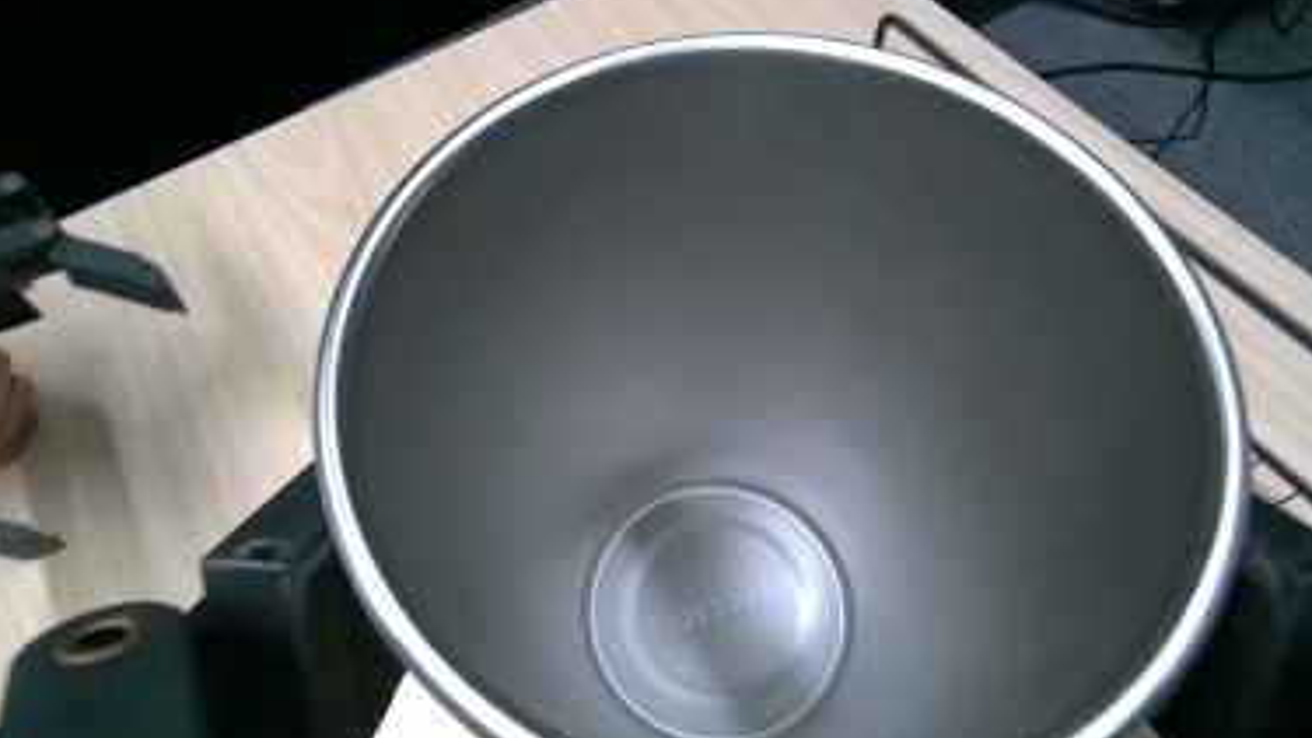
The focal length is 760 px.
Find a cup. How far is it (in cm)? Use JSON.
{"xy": [781, 431], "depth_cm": 12.6}
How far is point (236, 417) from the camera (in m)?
0.341
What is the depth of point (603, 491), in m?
0.123
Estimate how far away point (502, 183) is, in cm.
7.8
